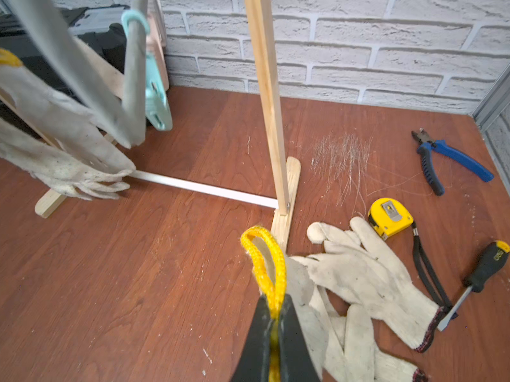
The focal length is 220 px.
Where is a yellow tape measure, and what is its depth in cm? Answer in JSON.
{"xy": [389, 217], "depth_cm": 33.7}
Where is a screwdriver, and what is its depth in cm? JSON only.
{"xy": [479, 277], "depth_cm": 29.5}
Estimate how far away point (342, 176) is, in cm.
41.0
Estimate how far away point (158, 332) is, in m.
0.278
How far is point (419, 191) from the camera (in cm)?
39.3
